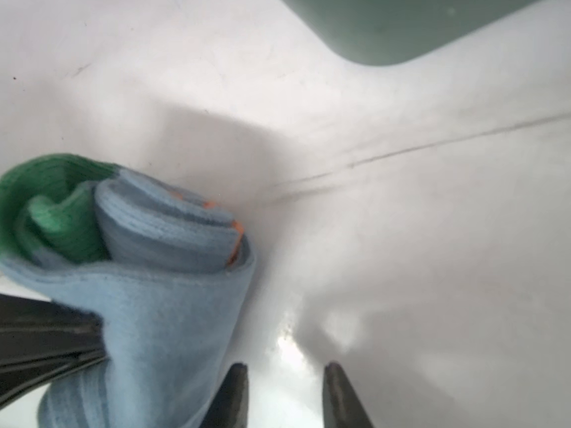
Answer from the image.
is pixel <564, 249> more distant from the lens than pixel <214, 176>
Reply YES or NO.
NO
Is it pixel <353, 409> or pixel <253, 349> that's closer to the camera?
Pixel <353, 409>
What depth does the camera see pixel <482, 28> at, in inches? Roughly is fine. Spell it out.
Three inches
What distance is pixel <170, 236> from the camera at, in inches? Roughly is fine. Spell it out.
Four inches
